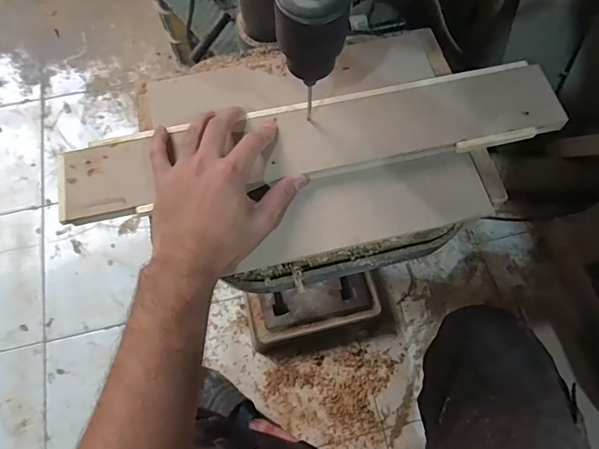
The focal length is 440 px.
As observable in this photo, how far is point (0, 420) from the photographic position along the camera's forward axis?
2.659 feet

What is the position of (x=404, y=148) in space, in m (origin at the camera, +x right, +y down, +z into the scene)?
(0.094, -0.068, 0.391)

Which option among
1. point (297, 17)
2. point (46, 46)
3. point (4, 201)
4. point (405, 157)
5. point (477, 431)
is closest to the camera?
point (297, 17)

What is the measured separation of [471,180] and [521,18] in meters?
0.674

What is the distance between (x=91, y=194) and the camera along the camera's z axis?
37.4cm

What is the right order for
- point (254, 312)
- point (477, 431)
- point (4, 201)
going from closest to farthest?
point (477, 431), point (254, 312), point (4, 201)

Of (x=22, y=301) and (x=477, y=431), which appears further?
(x=22, y=301)

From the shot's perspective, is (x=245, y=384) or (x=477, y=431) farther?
(x=245, y=384)

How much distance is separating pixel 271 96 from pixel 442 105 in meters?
0.163

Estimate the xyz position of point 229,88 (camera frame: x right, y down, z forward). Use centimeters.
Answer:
(-6.9, -13.4, 42.8)

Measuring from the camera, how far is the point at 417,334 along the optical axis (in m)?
0.859

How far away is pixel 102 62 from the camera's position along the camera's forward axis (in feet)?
3.716

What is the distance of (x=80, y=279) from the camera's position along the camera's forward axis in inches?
35.50

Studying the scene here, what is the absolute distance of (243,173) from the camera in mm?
338

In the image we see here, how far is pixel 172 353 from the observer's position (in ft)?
0.937

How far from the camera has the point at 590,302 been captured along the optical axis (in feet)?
2.624

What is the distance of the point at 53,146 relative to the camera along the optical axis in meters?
1.042

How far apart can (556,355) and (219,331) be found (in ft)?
1.998

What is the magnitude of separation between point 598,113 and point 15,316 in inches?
52.05

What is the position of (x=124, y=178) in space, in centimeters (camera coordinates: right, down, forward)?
(-15.3, -4.0, 38.0)

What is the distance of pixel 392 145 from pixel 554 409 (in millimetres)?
343

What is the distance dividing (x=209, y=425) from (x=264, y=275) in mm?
193

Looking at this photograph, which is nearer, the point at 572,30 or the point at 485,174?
the point at 485,174
